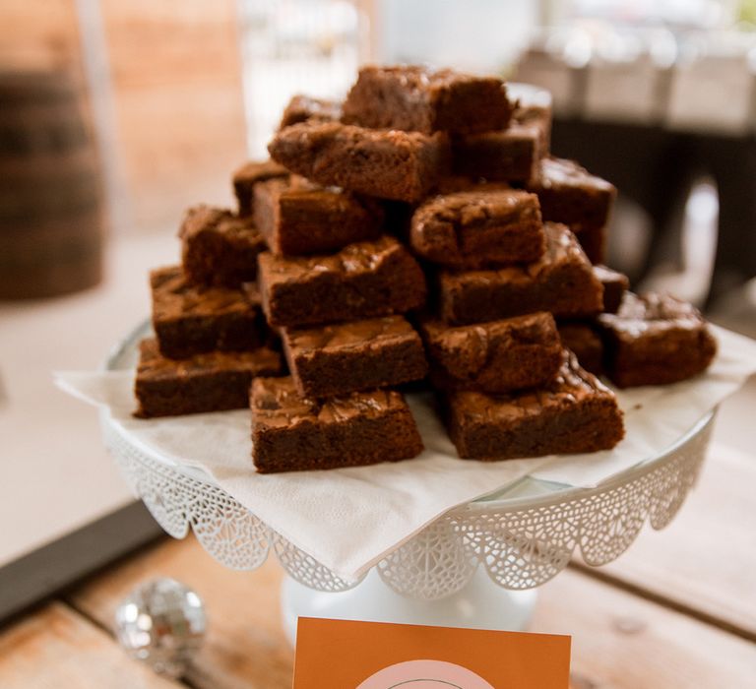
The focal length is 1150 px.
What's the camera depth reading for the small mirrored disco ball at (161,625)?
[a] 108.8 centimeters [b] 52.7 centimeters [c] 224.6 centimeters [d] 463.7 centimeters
b
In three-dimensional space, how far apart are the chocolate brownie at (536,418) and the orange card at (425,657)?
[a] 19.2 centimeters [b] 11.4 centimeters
b
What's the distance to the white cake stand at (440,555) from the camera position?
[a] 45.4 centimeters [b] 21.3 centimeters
a
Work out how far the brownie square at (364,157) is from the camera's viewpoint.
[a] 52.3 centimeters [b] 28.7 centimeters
a
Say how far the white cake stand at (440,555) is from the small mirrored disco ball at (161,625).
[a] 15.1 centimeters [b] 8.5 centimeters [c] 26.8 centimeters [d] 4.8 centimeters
a
